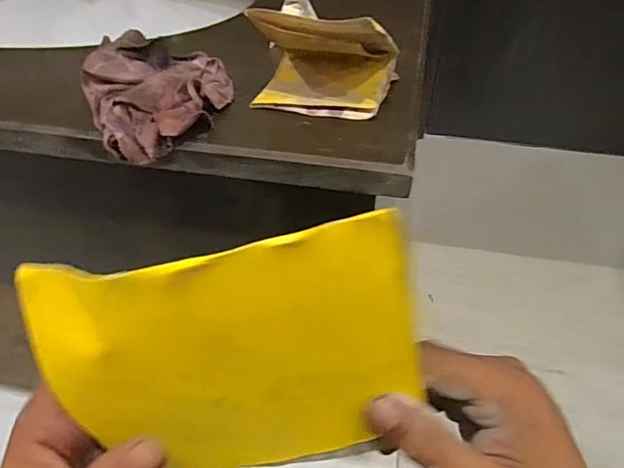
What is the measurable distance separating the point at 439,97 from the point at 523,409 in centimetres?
105.2

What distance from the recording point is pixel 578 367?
1242 mm

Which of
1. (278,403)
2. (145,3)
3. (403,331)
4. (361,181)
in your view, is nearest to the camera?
(403,331)

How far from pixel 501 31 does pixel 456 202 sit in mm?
538

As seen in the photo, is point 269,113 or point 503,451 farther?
point 269,113

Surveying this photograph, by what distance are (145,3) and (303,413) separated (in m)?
0.70

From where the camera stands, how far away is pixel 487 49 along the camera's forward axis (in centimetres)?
106.1

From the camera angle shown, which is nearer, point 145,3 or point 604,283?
point 145,3

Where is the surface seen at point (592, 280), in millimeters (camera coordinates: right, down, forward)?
(737, 123, 1225)

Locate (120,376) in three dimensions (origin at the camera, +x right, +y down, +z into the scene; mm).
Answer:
(-77, 57, 191)

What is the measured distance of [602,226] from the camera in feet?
4.26

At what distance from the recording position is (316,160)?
28.4 cm

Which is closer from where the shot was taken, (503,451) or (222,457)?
(503,451)

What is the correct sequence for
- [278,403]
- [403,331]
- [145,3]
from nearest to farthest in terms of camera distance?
1. [403,331]
2. [278,403]
3. [145,3]

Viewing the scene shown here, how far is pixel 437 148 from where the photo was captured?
1374 mm

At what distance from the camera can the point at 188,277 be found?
0.16 metres

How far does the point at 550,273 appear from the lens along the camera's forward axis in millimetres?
1315

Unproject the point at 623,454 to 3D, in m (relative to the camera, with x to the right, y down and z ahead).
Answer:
(0.682, 0.483, 1.018)

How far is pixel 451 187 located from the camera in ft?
4.66

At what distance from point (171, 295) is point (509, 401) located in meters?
0.15

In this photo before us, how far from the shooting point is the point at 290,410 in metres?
0.21

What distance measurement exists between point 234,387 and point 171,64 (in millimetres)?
263

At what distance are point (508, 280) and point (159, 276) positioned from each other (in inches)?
55.50
